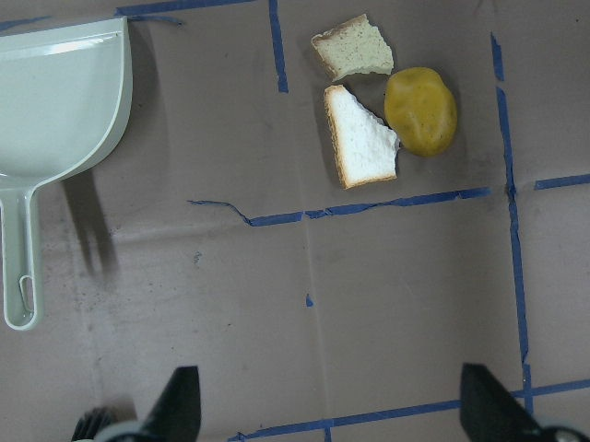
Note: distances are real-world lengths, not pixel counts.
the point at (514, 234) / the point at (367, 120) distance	8in.
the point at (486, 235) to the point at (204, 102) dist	14in.
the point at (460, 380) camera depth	19in.
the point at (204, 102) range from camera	18in.
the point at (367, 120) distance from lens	18in.
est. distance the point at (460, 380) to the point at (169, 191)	15in.
